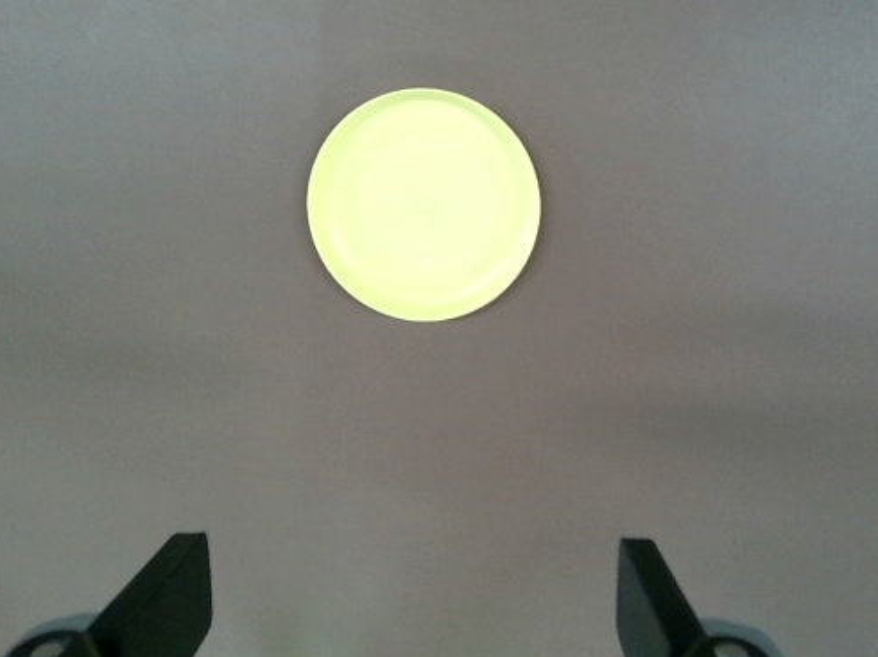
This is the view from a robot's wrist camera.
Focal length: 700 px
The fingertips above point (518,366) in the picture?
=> Nope
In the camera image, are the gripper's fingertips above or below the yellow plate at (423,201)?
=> Below
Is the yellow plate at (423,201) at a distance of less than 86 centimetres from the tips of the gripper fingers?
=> Yep
